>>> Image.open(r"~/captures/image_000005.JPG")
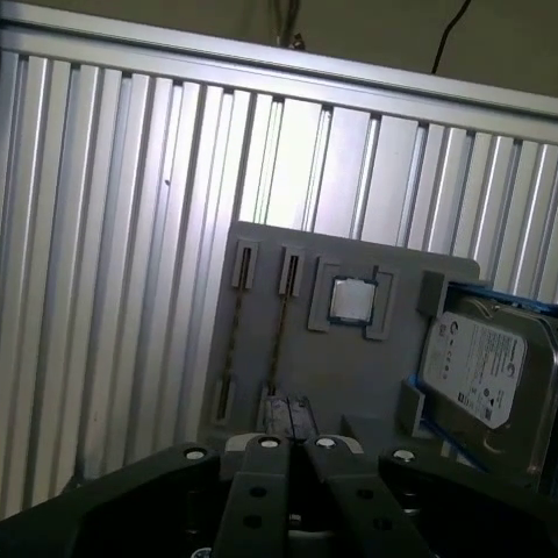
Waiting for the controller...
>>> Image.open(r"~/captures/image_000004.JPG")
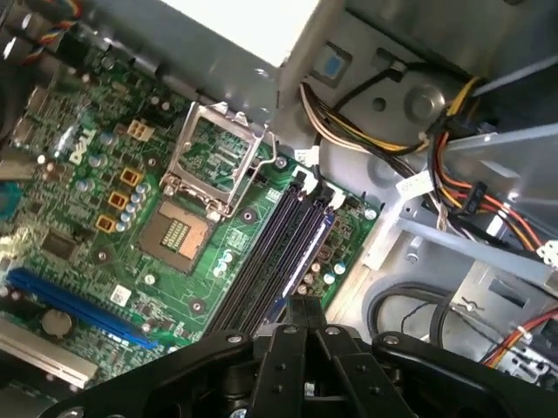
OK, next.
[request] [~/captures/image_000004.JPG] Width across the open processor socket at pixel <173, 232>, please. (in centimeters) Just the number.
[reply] 4.2
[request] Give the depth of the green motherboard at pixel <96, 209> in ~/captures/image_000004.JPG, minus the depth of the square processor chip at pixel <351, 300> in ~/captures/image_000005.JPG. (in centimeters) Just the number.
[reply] -12.1
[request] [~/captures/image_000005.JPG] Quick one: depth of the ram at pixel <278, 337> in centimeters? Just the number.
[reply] 36.6
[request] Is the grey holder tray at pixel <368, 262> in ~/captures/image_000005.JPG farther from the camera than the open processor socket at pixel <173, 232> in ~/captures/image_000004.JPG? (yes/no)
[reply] Yes.
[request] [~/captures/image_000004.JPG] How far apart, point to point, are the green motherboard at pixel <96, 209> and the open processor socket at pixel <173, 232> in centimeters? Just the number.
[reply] 5.6
